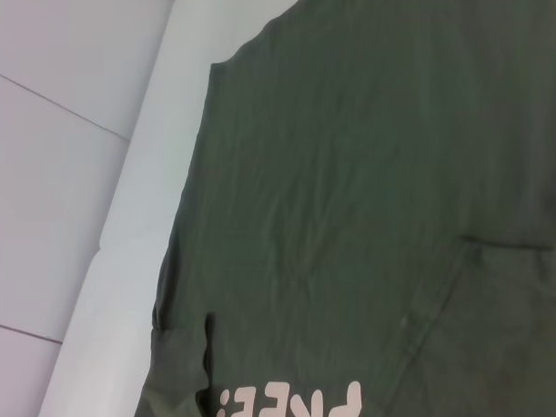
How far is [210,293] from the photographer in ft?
1.889

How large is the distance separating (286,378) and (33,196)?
2.212ft

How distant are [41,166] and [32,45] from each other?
0.720ft

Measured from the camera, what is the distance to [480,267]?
13.12 inches

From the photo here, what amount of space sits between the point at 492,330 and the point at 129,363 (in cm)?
48.3

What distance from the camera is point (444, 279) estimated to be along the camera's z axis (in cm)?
35.0

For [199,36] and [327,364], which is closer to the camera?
[327,364]

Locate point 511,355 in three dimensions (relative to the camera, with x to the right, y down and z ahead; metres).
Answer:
(0.125, 0.078, 0.295)

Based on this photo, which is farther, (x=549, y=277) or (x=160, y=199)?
(x=160, y=199)

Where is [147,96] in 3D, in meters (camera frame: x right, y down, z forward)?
(-0.251, -0.215, 1.073)

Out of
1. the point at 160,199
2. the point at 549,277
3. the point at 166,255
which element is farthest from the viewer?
the point at 160,199

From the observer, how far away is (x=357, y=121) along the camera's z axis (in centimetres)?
49.4

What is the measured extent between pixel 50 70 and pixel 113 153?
17.9cm

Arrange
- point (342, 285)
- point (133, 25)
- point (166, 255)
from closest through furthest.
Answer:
point (342, 285)
point (166, 255)
point (133, 25)

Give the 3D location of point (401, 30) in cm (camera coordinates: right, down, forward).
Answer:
(11.1, -16.0, 49.6)

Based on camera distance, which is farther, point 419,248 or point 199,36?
point 199,36

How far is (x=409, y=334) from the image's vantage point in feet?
1.165

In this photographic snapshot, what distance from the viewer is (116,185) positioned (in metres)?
1.039

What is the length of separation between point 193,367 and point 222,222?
16.1 cm

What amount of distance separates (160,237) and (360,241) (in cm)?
39.6

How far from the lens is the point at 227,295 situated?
0.549 metres

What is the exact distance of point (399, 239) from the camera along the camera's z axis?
395 millimetres

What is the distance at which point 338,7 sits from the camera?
60.7 cm
